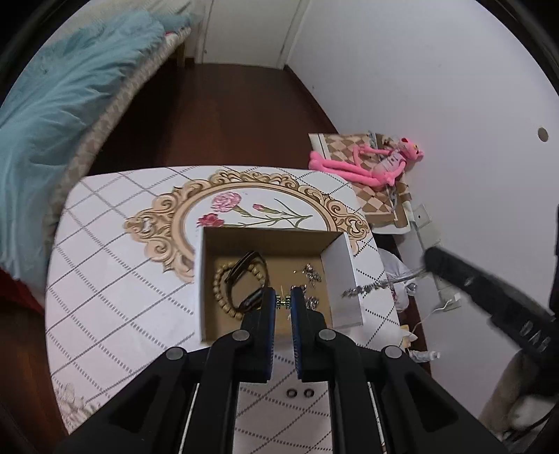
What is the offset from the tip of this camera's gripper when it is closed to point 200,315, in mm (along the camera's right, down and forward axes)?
(-75, 38, 50)

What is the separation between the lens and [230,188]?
33.7 cm

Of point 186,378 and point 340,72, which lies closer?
point 186,378

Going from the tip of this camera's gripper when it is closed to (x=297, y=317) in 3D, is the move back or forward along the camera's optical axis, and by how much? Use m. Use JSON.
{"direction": "back", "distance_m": 0.038}

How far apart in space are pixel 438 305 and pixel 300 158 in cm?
99.6

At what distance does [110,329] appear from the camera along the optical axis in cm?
18.8

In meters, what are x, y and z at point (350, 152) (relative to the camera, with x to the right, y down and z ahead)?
(0.303, -0.374, 0.856)

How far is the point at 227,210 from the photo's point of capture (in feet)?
1.038

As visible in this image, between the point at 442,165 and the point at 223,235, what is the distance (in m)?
0.812

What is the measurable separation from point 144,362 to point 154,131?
3.884 ft

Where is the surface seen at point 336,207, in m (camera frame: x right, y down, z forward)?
(0.102, -0.055, 0.382)

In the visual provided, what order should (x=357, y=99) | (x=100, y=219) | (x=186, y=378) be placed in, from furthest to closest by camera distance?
(x=357, y=99), (x=100, y=219), (x=186, y=378)

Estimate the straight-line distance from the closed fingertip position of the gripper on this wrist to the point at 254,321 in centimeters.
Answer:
3.5

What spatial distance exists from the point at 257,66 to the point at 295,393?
8.210 feet

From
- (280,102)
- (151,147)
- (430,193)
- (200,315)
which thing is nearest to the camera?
(200,315)

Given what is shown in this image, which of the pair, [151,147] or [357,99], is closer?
[151,147]

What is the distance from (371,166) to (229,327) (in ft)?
2.919

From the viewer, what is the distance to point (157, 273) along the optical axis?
9.60 inches

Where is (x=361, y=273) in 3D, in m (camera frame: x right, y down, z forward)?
(0.131, 0.059, 0.331)

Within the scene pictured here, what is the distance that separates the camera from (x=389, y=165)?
74.0 cm

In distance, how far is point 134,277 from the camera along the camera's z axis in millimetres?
231

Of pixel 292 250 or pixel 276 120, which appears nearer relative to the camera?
pixel 292 250

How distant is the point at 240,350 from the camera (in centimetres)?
7.5

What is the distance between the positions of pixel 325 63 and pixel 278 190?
1479 mm

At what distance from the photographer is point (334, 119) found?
1.222m

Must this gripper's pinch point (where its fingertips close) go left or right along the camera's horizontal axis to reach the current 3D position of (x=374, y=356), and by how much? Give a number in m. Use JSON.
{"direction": "right", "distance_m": 0.037}

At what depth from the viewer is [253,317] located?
102 millimetres
